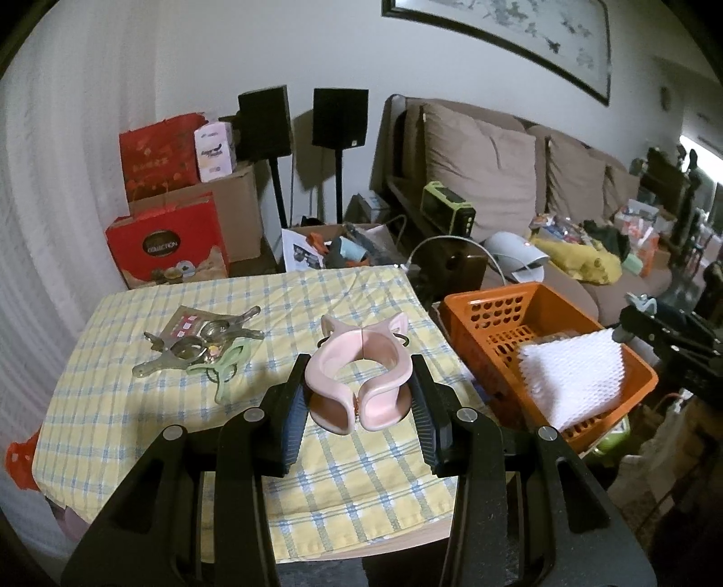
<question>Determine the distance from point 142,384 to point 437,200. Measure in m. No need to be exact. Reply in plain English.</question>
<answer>As the crow flies, point 142,384 to point 437,200 is 0.66 m.</answer>
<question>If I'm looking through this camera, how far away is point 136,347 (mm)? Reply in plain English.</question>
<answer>Point 136,347 is at a depth of 297 mm.</answer>
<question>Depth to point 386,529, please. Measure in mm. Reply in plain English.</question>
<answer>From the lens, point 386,529 is about 163 mm away.</answer>
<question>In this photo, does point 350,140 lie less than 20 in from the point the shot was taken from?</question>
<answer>nope</answer>
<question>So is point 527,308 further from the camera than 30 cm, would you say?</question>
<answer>yep</answer>
